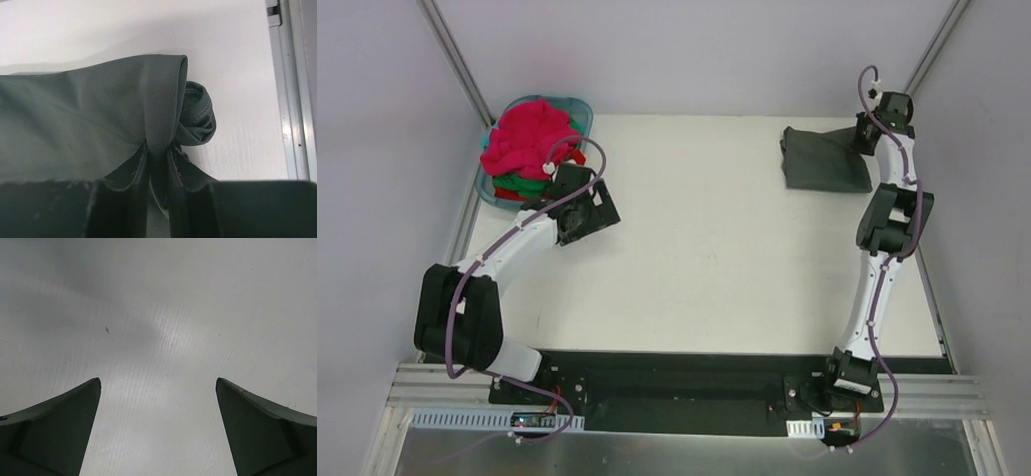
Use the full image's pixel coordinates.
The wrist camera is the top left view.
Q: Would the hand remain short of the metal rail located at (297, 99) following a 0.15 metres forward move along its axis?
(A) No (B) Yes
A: A
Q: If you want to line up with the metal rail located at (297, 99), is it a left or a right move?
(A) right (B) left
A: A
